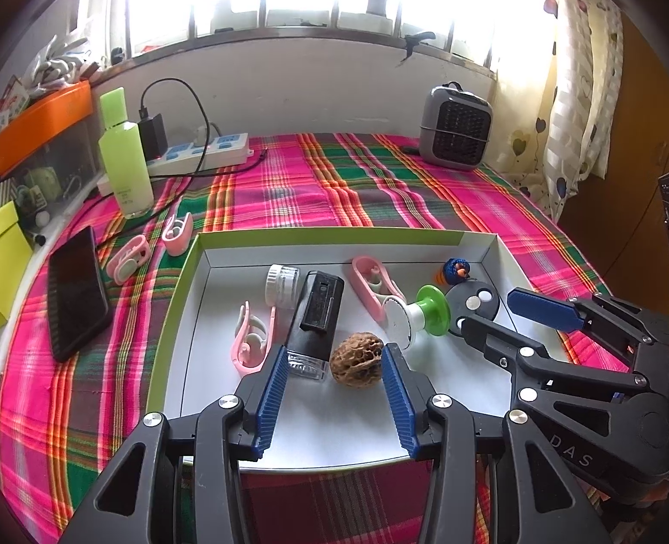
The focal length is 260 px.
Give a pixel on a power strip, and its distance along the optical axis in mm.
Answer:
[224,157], 318 mm

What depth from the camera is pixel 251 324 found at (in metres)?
0.147

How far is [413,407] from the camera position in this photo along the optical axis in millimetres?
73

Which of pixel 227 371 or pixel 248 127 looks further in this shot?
pixel 248 127

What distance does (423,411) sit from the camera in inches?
2.81

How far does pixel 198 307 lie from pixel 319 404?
10.4cm

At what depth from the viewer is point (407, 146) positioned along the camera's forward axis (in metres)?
0.426

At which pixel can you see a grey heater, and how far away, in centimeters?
(456, 129), 33.1 centimeters

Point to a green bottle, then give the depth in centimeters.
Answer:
(124,155), 19.3 centimeters

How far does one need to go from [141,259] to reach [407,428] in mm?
240

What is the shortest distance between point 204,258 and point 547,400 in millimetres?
214

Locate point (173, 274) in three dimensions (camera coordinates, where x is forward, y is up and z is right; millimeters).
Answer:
(185, -1, -129)

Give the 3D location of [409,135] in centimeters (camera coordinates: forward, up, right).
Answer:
(55.8, 32.9, 17.8)

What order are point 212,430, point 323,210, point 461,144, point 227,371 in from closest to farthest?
1. point 212,430
2. point 227,371
3. point 323,210
4. point 461,144

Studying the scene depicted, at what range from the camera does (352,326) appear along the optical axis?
16.7 centimetres

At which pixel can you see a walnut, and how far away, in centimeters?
(356, 363), 12.6 centimeters

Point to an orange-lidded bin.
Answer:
(38,125)

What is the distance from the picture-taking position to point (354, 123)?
0.515 m

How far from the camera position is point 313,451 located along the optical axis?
0.112 m

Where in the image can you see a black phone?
[77, 299]

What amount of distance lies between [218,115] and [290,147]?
0.206m

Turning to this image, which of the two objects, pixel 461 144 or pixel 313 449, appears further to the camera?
pixel 461 144

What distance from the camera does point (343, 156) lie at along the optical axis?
1.206ft
